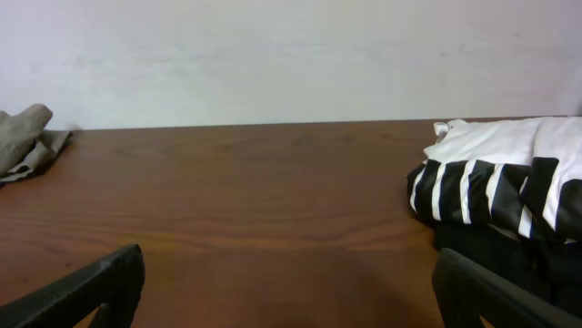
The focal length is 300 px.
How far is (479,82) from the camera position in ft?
1.86

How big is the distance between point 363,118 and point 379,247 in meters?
0.35

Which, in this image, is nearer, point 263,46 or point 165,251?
point 165,251

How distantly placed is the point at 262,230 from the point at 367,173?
7.44 inches

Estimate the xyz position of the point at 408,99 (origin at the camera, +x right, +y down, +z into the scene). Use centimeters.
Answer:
(24.1, -12.5, 58.8)

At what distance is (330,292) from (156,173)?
0.34m

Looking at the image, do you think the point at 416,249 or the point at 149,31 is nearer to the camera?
the point at 416,249

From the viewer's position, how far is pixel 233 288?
0.28m

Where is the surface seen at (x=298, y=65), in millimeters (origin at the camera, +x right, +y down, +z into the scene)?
(20, -185, 561)

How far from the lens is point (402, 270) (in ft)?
0.96

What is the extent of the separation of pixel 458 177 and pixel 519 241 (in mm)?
73

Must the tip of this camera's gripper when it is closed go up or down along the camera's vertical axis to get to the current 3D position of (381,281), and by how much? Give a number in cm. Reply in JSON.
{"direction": "down", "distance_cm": 8.0}

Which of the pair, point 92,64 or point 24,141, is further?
point 92,64

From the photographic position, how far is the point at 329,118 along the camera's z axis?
2.007ft

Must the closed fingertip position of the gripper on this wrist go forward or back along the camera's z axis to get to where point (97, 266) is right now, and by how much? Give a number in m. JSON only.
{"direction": "back", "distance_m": 0.020}

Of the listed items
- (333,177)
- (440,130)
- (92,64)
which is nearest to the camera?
(440,130)

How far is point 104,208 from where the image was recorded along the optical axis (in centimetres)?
40.1

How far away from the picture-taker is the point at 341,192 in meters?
0.41

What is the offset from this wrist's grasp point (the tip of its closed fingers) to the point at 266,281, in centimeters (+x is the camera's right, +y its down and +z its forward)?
(-2.1, 8.2, 19.4)

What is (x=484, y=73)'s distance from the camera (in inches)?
22.04

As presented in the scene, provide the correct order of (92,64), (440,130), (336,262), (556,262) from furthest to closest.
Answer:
1. (92,64)
2. (440,130)
3. (336,262)
4. (556,262)

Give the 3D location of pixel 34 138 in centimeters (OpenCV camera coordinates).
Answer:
(-44.2, -4.1, 50.9)

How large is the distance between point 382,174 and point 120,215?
1.212ft

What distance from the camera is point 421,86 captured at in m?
0.57

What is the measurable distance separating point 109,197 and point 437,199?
428mm

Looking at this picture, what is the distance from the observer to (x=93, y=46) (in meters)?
0.56

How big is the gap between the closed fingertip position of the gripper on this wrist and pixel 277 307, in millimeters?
196
